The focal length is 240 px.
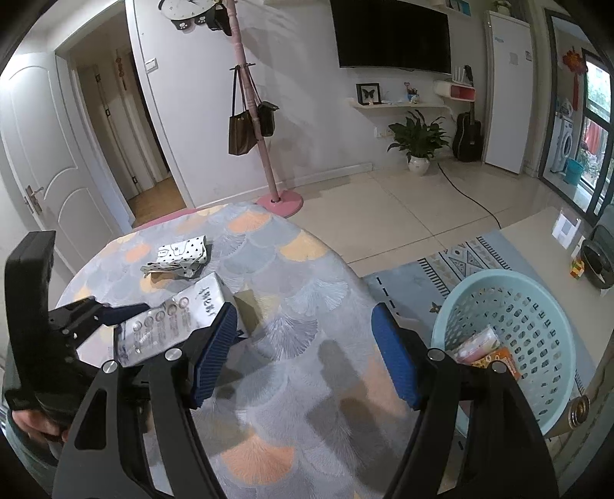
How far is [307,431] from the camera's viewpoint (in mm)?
126

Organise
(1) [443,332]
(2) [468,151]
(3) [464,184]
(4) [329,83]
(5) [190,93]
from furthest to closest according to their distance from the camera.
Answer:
1. (2) [468,151]
2. (3) [464,184]
3. (4) [329,83]
4. (5) [190,93]
5. (1) [443,332]

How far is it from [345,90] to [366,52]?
0.352 meters

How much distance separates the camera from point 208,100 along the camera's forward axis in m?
1.235

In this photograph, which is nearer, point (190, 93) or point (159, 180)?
point (190, 93)

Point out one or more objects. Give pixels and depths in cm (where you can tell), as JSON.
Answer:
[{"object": "pink coat stand", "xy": [265, 154], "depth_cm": 139.0}, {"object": "potted plant", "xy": [418, 142], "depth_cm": 149.7}, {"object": "patterned rug", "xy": [453, 265], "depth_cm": 60.1}, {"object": "low beige table", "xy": [545, 234]}, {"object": "light blue basket", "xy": [510, 346]}]

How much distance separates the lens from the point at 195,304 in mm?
175

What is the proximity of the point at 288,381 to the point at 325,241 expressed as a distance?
1.201m

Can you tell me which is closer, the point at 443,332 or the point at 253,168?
the point at 443,332

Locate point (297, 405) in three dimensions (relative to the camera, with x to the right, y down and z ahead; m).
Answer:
(-0.007, 0.110, 0.141)

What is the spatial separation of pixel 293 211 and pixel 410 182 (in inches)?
37.61

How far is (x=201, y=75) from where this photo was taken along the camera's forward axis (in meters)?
1.100

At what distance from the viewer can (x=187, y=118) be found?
1276mm

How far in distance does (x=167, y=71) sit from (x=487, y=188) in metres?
2.568

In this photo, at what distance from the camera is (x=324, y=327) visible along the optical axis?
0.592 ft

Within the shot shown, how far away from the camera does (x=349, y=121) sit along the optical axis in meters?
1.574

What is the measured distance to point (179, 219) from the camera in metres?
0.340

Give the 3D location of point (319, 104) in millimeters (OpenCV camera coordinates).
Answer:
(89, -1030, 1449)
